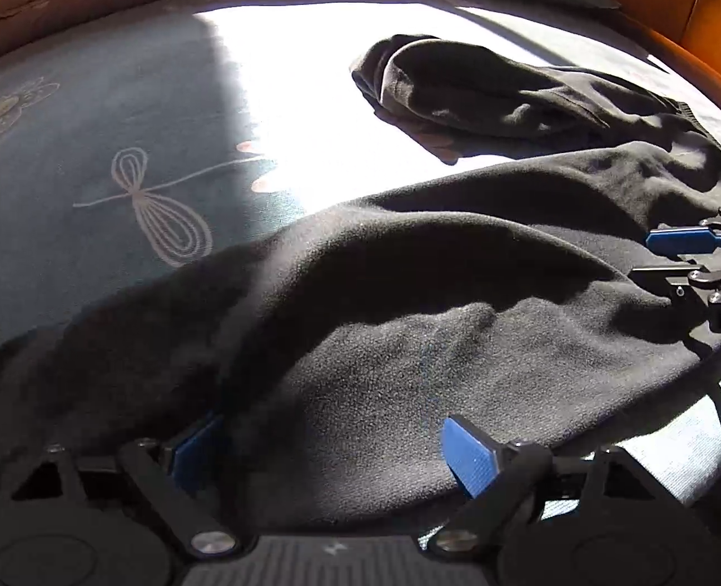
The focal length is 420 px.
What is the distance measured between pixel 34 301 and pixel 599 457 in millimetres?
237

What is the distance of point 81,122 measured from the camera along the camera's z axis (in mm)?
257

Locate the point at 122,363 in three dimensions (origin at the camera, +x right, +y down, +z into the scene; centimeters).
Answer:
(-9.6, 2.7, 14.7)

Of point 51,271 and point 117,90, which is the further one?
point 117,90

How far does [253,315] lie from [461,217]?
0.11 meters

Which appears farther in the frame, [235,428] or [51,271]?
[51,271]

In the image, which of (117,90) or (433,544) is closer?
(433,544)

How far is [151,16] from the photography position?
1.427 feet

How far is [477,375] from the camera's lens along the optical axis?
0.547ft

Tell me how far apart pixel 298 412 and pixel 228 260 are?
7.5cm

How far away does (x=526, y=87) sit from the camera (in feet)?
0.93

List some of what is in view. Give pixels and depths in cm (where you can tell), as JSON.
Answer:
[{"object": "blue-grey sheet", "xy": [60, 198], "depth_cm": 20.4}, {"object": "wooden headboard", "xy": [700, 14]}]

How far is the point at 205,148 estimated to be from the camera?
237 mm

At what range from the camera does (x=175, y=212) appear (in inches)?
7.98

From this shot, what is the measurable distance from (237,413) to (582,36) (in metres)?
0.82

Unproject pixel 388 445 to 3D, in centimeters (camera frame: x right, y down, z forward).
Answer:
(1.1, 5.6, 14.6)

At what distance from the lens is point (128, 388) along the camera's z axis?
0.462 feet

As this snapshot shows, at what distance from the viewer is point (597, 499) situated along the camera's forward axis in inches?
2.67
